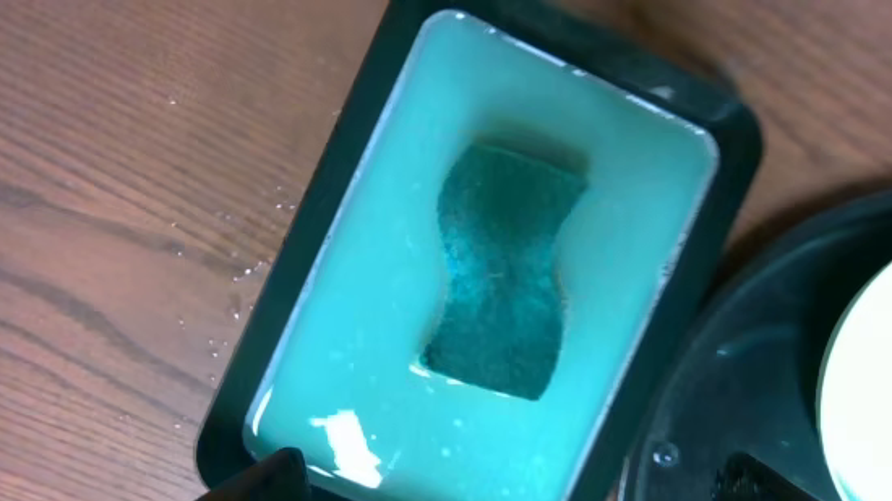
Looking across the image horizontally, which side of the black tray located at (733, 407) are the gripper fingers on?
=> Left.
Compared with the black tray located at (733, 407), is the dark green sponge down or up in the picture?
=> Up.
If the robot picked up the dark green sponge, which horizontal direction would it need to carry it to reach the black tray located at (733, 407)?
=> Right.
